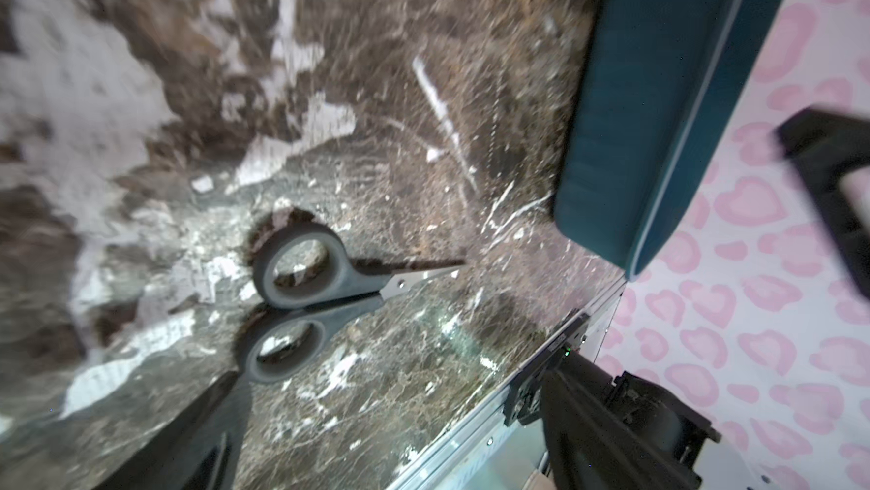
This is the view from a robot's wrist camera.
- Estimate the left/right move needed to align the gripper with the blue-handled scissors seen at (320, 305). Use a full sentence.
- Measured sideways from the fingers, the position of the blue-handled scissors seen at (320, 305) is 3.1 cm left.
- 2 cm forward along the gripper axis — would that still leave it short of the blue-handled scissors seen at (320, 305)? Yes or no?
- yes
